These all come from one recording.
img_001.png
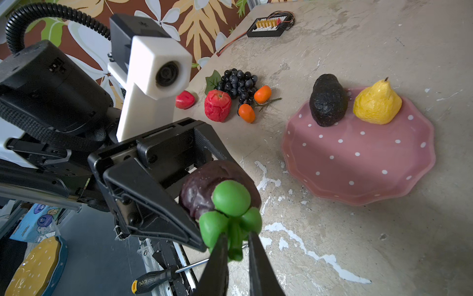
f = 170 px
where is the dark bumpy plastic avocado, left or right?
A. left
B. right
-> B
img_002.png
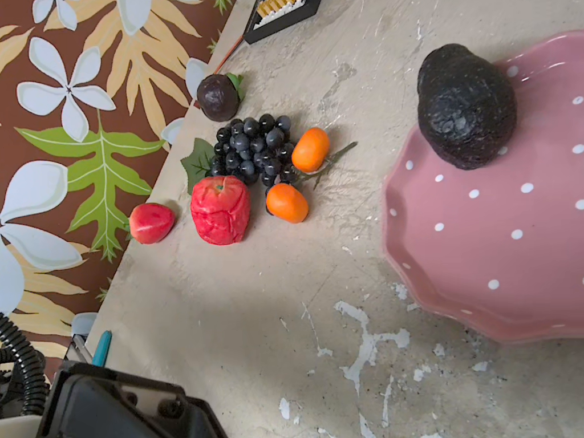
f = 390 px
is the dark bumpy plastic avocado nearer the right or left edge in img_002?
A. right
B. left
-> A
